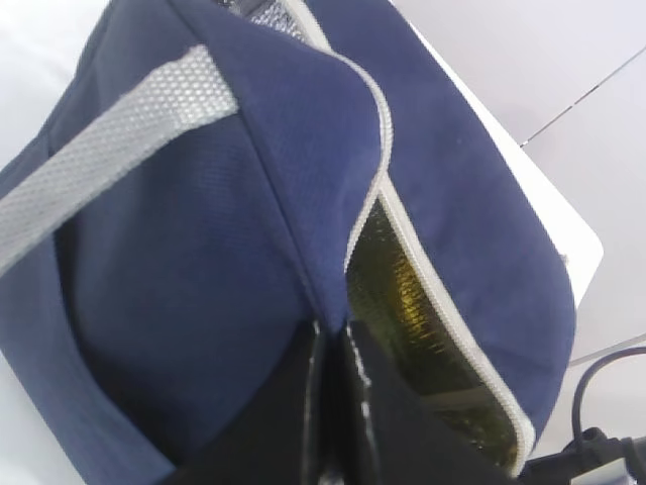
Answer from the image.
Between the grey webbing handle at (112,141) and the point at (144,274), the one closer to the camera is the grey webbing handle at (112,141).
